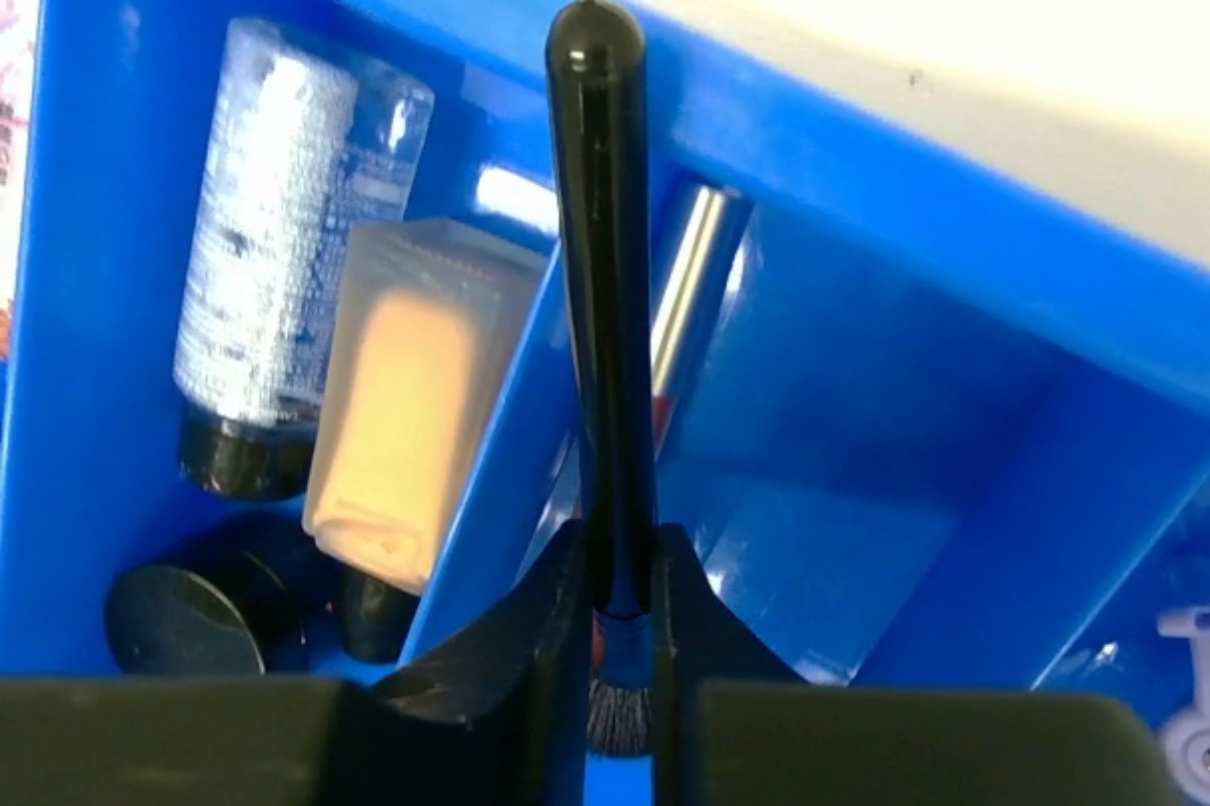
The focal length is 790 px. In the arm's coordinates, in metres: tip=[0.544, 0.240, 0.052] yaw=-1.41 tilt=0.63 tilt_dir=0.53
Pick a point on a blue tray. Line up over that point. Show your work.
Blue tray: pixel (991, 403)
Where the gripper would land: (657, 495)
Gap right in the image: about 0.065 m
Gap up in the image: about 0.025 m
Image right, in the arm's axes = (cos(yaw), sin(yaw)) = (cos(-1.41), sin(-1.41)) = (0.160, -0.987)
Image up, in the arm's axes = (-sin(yaw), cos(yaw)) = (0.987, 0.160)
Move = gap right * image right + gap up * image up = 0.065 * (0.160, -0.987) + 0.025 * (0.987, 0.160) = (0.035, -0.060) m
Goal = tip + move = (0.544, 0.240) + (0.035, -0.060) = (0.579, 0.180) m
Length of the move = sqrt(0.035^2 + (-0.060)^2) = 0.069 m
Lined up to begin with (within 0.02 m)? 0.069 >= 0.02, so no
